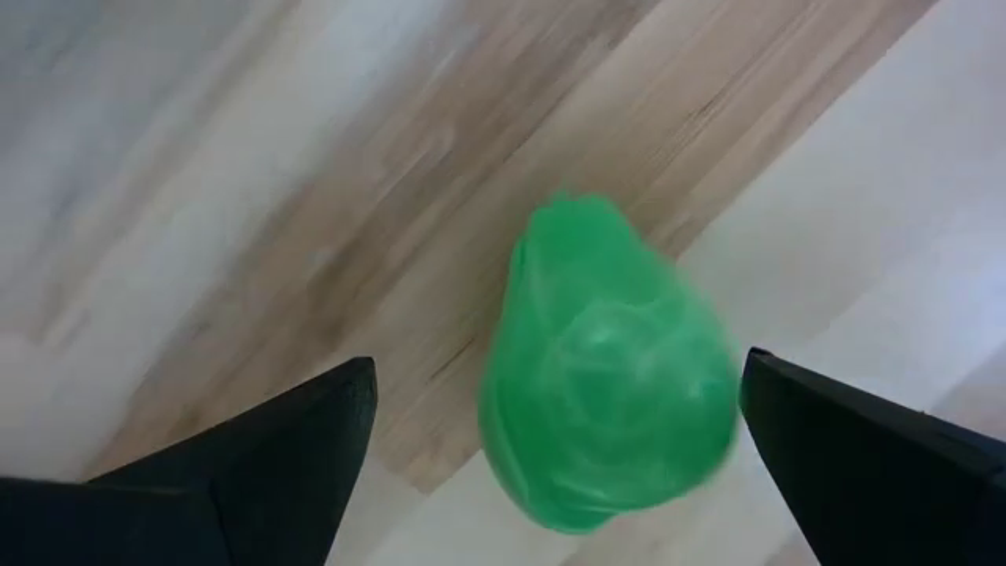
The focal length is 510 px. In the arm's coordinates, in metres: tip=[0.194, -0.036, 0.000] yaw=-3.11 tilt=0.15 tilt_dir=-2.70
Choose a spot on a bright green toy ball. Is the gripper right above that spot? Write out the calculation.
Bright green toy ball: pixel (609, 401)
Where the gripper would land: (555, 377)
Error right in the image ≈ 0.003 m
Error up in the image ≈ 0.008 m (measured parallel to the ground, though from here the point appears below the landing spot)
Image right, in the arm's axes = (cos(yaw), sin(yaw)) = (cos(-3.11), sin(-3.11)) = (-1.000, -0.032)
Image up, in the arm's axes = (-sin(yaw), cos(yaw)) = (0.032, -1.000)
Move = error right * image right + error up * image up = 0.003 * (-1.000, -0.032) + 0.008 * (0.032, -1.000) = (-0.003, -0.008) m
Target = tip + move = (0.194, -0.036) + (-0.003, -0.008) = (0.191, -0.044) m
Distance to move = sqrt((-0.003)^2 + (-0.008)^2) = 0.009 m
Lined up (within 0.02 m)? 0.009 < 0.02, so yes
